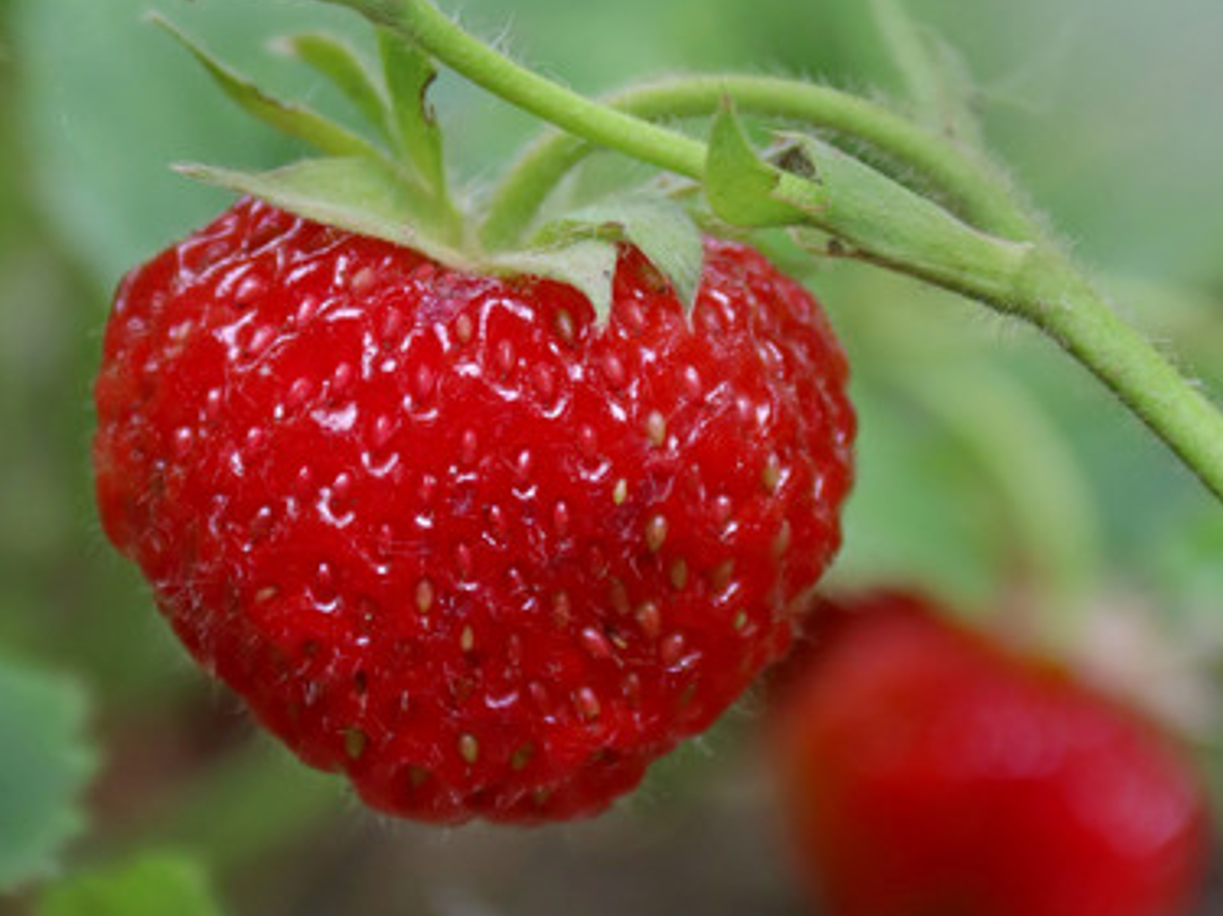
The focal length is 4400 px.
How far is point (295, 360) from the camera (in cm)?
16.6
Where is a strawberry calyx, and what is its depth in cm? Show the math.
Position in the image: (409, 145)
Endpoints: (167, 27), (689, 308)
Apparent size = sqrt((689 - 167)**2 + (308 - 27)**2) = 593 px
True size ~ 2.3 cm
Depth = focal length * true size / apparent size = 4400 * 2.3 / 593 = 17.1 cm
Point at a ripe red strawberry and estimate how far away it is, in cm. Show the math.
Position in the image: (468, 503)
Endpoints: (96, 438), (826, 562)
Apparent size = sqrt((826 - 96)**2 + (562 - 438)**2) = 740 px
True size ~ 2.8 cm
Depth = focal length * true size / apparent size = 4400 * 2.8 / 740 = 16.6 cm
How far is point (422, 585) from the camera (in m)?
0.164
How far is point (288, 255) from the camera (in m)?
0.170
